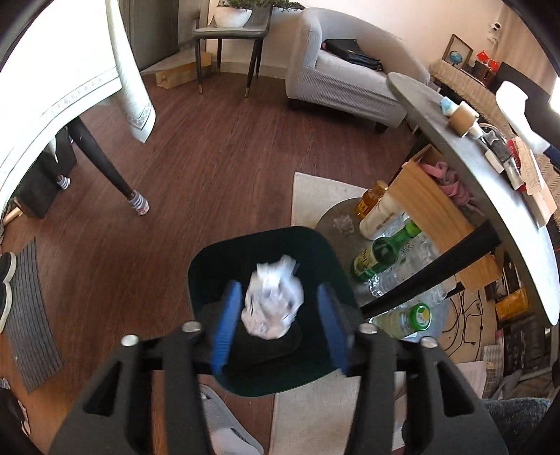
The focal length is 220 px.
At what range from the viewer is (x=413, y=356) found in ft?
0.199

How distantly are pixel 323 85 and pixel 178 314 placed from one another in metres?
1.111

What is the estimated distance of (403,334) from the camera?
0.307 meters

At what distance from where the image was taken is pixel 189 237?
605 mm

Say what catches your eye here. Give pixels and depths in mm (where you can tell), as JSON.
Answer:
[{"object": "crumpled white paper ball", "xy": [273, 300]}, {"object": "round grey table", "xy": [490, 195]}, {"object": "black trash bin", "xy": [315, 252], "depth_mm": 360}]

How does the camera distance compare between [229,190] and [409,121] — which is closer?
[229,190]

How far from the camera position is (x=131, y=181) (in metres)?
0.672

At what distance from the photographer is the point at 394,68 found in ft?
2.719

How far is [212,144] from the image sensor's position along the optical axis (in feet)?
2.722

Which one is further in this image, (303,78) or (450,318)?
(303,78)

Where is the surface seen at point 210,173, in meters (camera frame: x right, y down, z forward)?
(-0.249, -0.214, 0.742)

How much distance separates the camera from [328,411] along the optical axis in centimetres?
40.7

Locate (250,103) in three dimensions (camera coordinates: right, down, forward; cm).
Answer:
(-15.6, -72.1, 105.4)

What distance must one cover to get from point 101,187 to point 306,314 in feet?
2.885

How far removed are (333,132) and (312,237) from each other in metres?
0.894

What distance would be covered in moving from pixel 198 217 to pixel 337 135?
0.804 m

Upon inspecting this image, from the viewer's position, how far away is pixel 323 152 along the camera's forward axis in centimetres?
90.8

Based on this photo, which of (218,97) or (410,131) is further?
(410,131)
